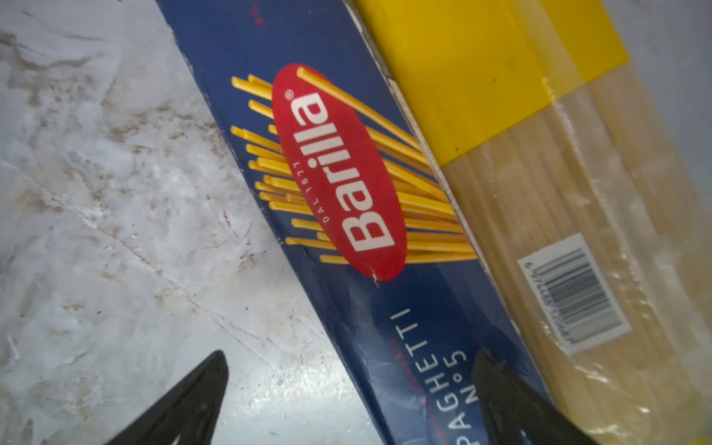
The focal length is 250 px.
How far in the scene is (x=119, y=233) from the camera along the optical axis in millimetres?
152

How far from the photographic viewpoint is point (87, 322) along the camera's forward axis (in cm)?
15.9

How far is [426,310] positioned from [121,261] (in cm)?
17.8

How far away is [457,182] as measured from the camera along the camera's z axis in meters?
0.10

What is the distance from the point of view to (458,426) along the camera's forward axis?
96mm

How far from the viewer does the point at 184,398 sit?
0.232ft

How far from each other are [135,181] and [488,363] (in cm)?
19.8

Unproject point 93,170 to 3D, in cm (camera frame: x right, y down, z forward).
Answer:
(-15.6, -2.8, 15.2)

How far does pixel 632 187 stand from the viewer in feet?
0.29

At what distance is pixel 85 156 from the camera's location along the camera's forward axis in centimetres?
15.2

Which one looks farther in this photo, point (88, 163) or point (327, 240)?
point (88, 163)

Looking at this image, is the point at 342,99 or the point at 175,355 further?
the point at 175,355

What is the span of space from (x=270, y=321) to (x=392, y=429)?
7.9cm

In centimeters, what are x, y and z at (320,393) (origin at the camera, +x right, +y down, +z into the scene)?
(-1.6, 9.1, 14.0)

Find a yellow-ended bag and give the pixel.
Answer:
[540,200]

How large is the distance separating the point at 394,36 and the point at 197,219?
13.3 cm

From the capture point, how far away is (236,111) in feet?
0.33
